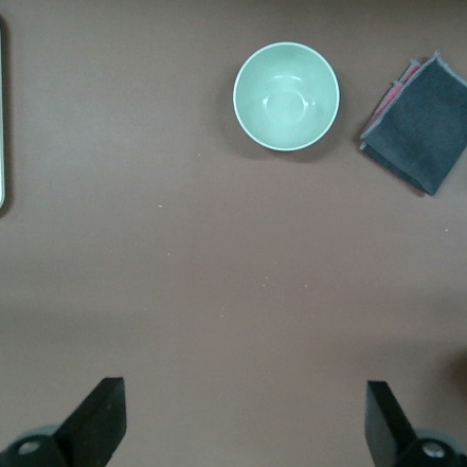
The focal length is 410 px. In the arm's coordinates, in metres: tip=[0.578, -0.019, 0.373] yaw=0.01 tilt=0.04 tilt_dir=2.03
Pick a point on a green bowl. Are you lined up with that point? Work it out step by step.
Green bowl: pixel (286, 90)
Going straight down, the gripper lands at: (270, 263)
Gap right in the picture ≈ 0.023 m
Gap up in the picture ≈ 0.217 m
Picture right, in the arm's axes = (cos(yaw), sin(yaw)) = (cos(0.01), sin(0.01)) = (1.000, 0.010)
Picture up, in the arm's axes = (-sin(yaw), cos(yaw)) = (-0.010, 1.000)
Move = gap right × picture right + gap up × picture up = 0.023 × (1.000, 0.010) + 0.217 × (-0.010, 1.000) = (0.021, 0.217) m
Goal = tip + move = (0.578, -0.019) + (0.021, 0.217) = (0.599, 0.198) m
Length of the move = √(0.021² + 0.217²) = 0.218 m
Lined up (within 0.02 m)? 0.218 ≥ 0.02, so no
